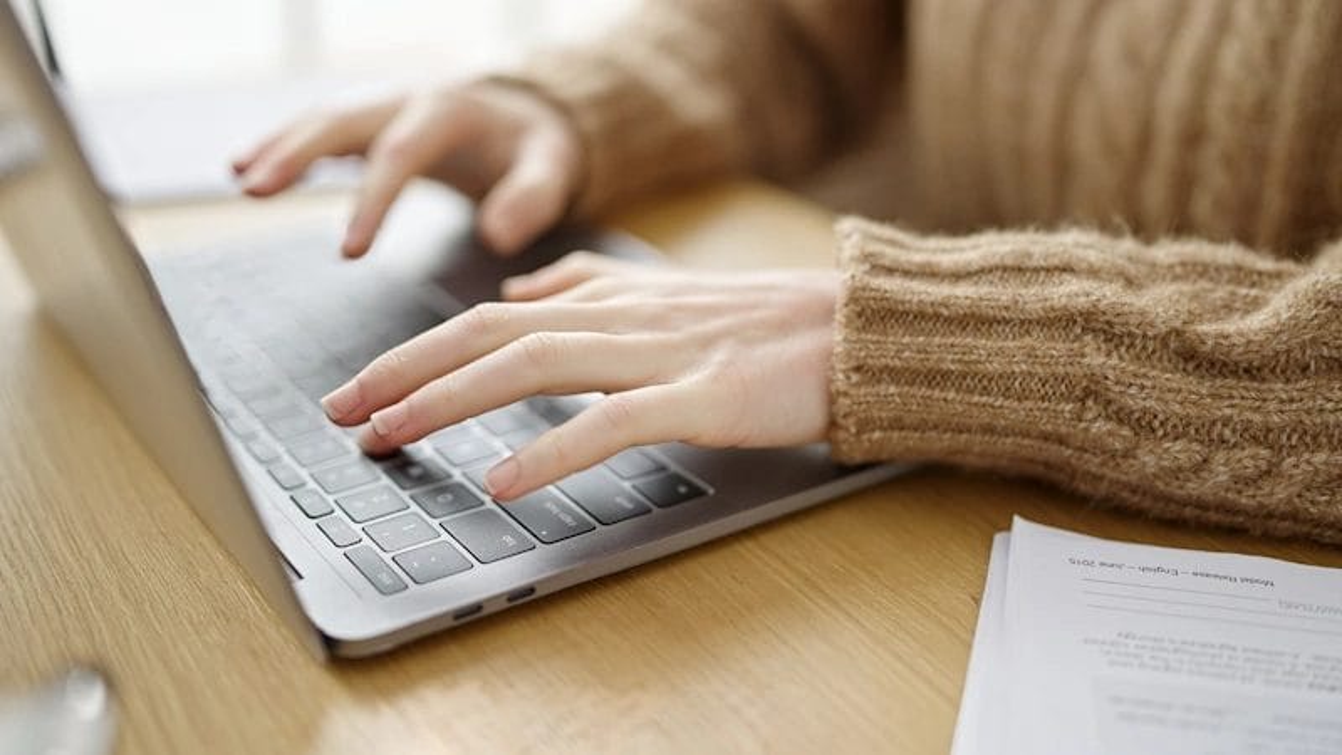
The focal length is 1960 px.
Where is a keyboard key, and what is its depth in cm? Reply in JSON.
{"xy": [603, 497], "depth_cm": 63.7}
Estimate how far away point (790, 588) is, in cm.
61.2
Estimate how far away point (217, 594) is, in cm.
60.1
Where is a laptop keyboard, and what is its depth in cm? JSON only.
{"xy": [411, 485], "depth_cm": 63.8}
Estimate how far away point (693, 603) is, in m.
0.604
